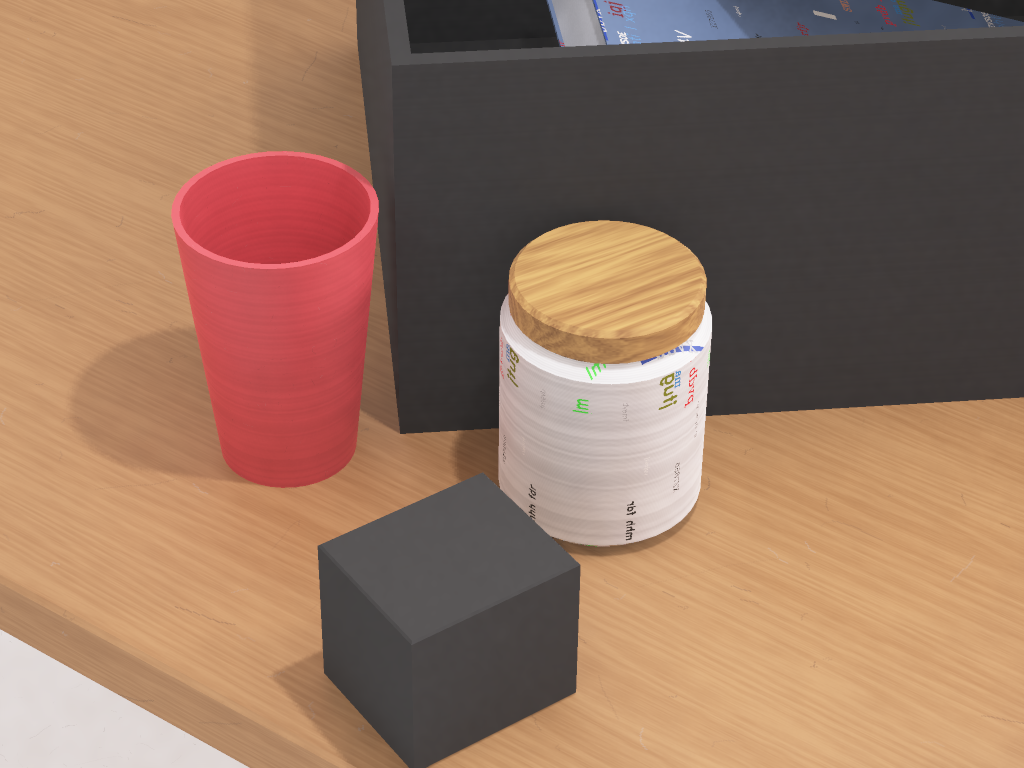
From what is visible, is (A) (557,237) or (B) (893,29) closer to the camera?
(A) (557,237)

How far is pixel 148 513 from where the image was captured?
0.98 metres

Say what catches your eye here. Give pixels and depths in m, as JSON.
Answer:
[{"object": "box", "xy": [449, 620], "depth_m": 0.844}, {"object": "jar", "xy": [604, 382], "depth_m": 0.910}]

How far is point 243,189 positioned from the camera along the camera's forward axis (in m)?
0.97

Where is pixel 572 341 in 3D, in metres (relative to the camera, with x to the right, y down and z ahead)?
(0.021, -0.015, 0.905)

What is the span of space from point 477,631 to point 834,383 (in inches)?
9.30

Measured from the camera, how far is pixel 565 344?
0.91 m

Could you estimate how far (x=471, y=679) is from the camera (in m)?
0.86

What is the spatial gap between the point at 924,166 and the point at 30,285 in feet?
1.26

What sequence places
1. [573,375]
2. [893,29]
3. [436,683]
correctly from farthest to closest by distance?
1. [893,29]
2. [573,375]
3. [436,683]

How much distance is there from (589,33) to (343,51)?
20.8 cm

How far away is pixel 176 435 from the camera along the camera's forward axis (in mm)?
1015

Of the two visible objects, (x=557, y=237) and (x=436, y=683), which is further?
(x=557, y=237)

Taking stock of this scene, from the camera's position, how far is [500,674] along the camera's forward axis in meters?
0.87

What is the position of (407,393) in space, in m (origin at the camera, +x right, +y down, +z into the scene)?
(-0.041, 0.004, 1.004)

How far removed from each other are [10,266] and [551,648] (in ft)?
1.14

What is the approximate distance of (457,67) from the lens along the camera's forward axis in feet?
3.00

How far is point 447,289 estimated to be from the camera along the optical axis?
3.199 ft
